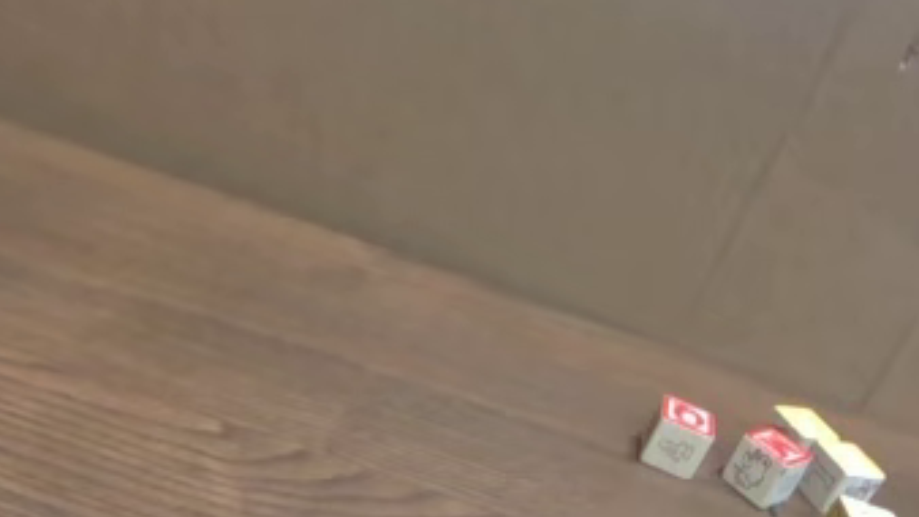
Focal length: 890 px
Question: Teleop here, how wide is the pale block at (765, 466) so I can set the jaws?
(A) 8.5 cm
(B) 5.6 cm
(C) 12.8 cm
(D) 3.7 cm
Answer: D

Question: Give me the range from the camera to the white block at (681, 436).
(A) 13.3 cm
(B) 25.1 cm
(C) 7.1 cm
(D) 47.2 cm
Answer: D

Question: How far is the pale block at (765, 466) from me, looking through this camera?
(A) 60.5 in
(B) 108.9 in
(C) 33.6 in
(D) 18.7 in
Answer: D

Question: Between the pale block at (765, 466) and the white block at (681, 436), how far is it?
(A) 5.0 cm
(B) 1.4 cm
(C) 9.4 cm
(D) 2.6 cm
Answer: A

